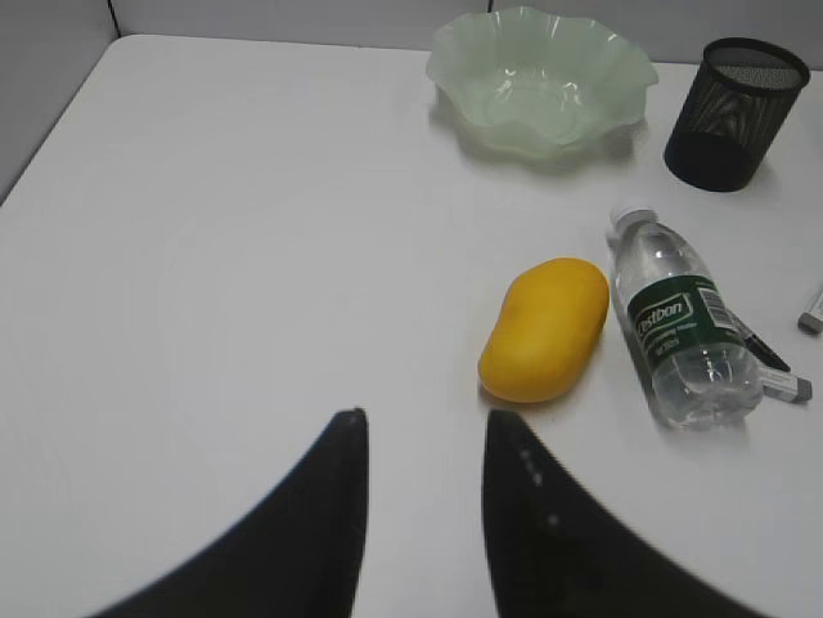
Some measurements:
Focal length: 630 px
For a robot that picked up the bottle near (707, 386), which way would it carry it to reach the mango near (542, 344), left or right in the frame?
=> left
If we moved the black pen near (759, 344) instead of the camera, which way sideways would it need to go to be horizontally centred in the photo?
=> left
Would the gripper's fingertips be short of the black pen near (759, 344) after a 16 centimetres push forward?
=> yep
